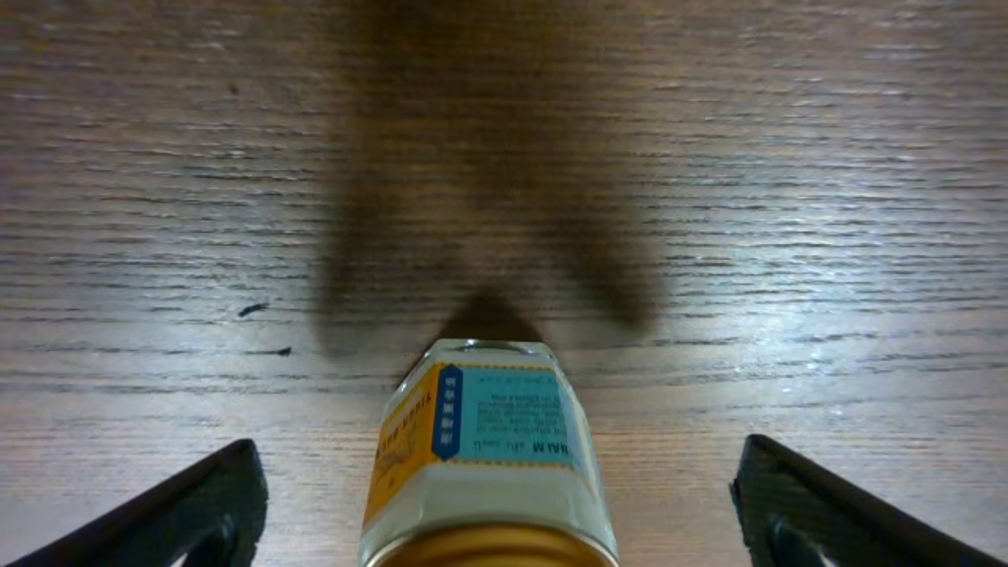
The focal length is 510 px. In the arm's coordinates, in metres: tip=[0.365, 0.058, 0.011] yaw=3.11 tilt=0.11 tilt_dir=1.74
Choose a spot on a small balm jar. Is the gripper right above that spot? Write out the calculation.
Small balm jar: at (481, 457)
Where the gripper would land: (500, 382)
Gap right in the image ≈ -0.003 m
Gap up in the image ≈ 0.015 m (measured parallel to the ground, though from here the point appears below the landing spot)
Image right, in the arm's axes = (cos(yaw), sin(yaw)) = (cos(3.11), sin(3.11)) = (-1.000, 0.032)
Image up, in the arm's axes = (-sin(yaw), cos(yaw)) = (-0.032, -1.000)
Move = gap right * image right + gap up * image up = -0.003 * (-1.000, 0.032) + 0.015 * (-0.032, -1.000) = (0.003, -0.015) m
Goal = tip + move = (0.365, 0.058) + (0.003, -0.015) = (0.368, 0.043) m
Distance to move = sqrt(0.003^2 + (-0.015)^2) = 0.015 m
Lined up (within 0.02 m)? 0.015 < 0.02, so yes
